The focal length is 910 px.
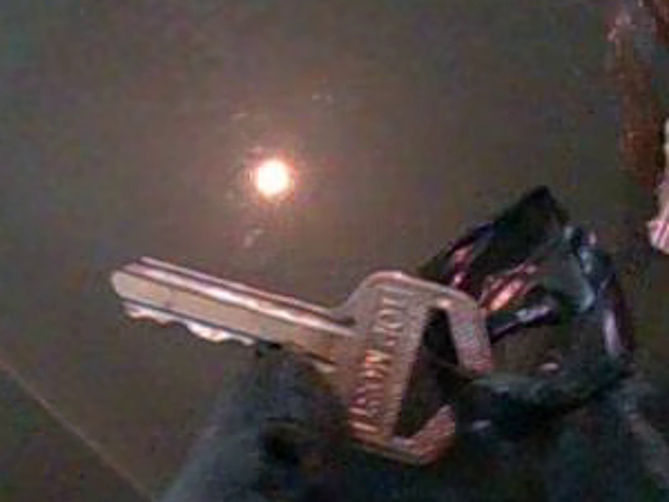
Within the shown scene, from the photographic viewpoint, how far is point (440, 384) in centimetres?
9.9

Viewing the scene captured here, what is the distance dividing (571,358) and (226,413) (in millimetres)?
34

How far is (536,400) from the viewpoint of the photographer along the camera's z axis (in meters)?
0.087

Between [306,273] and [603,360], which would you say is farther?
[306,273]

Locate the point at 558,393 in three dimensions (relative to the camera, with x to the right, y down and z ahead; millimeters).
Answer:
(22, 14, 86)

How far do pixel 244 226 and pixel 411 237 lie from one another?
2.4 centimetres

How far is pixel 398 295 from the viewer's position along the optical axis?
10.4cm

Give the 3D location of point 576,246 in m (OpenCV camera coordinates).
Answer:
(0.027, 0.000, 0.100)

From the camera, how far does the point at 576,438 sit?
0.081 meters

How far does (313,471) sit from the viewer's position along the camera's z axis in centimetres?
7.9

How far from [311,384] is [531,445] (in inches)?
0.91

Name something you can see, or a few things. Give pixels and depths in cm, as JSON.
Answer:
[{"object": "brass key", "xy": [320, 340], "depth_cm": 10.4}]

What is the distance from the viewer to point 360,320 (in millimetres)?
104

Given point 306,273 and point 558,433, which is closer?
point 558,433

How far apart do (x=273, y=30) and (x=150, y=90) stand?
21mm

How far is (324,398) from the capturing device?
0.089 m

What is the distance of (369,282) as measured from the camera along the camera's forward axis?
106 millimetres
